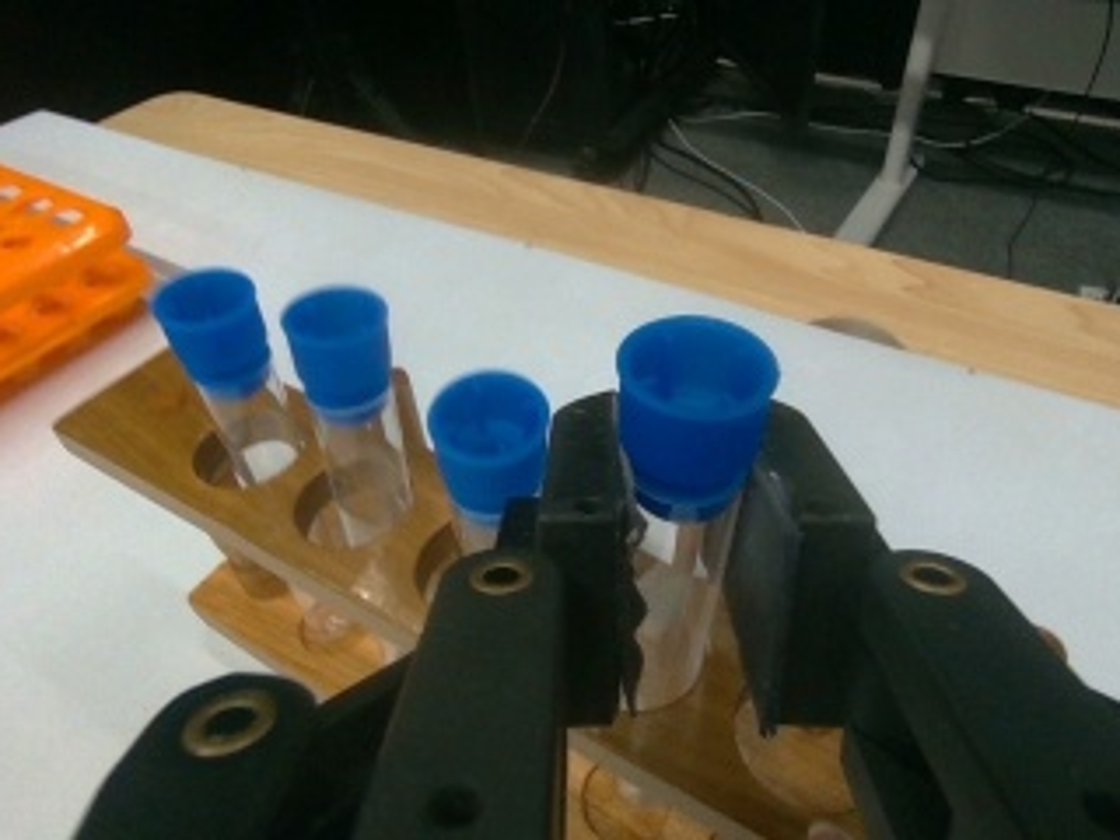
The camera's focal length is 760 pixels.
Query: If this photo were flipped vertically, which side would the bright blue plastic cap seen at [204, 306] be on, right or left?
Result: Left.
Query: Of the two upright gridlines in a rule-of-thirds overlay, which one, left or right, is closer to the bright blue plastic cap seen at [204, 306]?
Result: Left.
